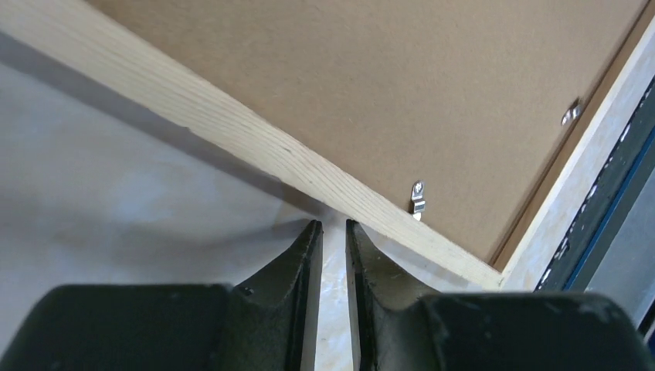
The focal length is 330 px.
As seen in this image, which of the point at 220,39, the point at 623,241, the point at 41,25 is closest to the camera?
the point at 41,25

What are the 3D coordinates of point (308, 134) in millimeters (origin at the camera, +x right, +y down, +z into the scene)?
(-10, -20, 131)

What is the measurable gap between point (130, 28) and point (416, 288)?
0.336 ft

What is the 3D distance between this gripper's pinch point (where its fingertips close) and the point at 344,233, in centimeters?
1.7

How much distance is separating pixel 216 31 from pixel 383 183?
3.75 inches

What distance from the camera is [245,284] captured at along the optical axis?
0.266ft

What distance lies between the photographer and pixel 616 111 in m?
0.295

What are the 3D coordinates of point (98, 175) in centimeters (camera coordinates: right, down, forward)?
(-7.2, -0.3, 10.2)

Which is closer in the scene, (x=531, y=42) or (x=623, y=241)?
(x=531, y=42)

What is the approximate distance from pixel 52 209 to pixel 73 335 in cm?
9.1

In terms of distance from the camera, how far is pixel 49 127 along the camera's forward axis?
92 mm

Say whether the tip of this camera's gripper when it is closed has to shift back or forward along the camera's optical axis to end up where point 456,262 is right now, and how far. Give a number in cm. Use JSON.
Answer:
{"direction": "forward", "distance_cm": 5.7}

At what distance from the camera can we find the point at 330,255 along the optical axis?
0.540ft

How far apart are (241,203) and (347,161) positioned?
48 mm

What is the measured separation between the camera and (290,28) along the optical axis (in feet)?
0.376

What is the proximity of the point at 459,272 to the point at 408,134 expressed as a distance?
106mm

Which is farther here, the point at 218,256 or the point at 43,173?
the point at 218,256

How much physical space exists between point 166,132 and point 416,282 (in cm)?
8.9

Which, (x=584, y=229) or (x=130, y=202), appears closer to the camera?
(x=130, y=202)

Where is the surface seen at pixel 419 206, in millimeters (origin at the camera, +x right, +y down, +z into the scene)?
(47, 11, 180)

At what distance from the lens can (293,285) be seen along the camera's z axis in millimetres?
79

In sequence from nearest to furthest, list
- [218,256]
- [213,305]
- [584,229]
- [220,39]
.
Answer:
[213,305] < [220,39] < [218,256] < [584,229]

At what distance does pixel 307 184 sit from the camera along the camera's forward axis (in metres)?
0.132

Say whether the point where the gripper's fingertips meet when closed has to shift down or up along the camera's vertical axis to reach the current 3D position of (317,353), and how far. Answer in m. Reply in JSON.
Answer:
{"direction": "down", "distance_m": 0.073}

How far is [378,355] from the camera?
0.069 meters

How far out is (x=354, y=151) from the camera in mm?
145

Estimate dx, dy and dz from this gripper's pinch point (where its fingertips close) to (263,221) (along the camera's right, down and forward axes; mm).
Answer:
(-29, -4, -11)
